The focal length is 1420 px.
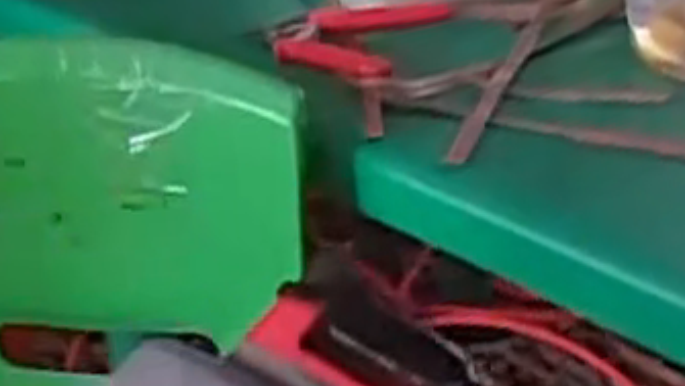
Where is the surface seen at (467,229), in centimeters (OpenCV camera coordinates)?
(6.8, 2.0, 77.3)

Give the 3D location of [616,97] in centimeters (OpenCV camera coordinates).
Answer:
(17.3, -6.1, 88.8)

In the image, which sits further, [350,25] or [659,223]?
[350,25]

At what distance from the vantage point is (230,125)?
854mm

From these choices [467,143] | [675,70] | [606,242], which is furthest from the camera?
[675,70]

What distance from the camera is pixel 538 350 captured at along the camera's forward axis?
152.6cm

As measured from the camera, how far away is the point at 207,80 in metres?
0.849

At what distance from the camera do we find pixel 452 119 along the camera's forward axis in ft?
2.881

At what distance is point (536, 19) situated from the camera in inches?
41.50

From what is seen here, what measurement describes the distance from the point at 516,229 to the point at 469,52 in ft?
0.929

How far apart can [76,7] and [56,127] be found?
0.921 feet

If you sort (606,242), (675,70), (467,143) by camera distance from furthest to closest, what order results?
(675,70), (467,143), (606,242)

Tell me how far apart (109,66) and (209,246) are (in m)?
0.143

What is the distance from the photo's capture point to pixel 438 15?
1040 mm

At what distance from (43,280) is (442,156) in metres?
0.284

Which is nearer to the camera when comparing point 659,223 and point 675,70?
point 659,223

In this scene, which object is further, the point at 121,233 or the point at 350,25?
the point at 350,25

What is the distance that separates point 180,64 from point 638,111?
280 mm

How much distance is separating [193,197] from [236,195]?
26mm

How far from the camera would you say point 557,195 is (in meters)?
0.760

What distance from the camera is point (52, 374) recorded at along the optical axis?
38.81 inches

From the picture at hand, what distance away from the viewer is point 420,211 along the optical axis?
788 mm

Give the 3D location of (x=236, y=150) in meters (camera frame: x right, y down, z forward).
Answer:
(-0.064, -0.026, 0.874)
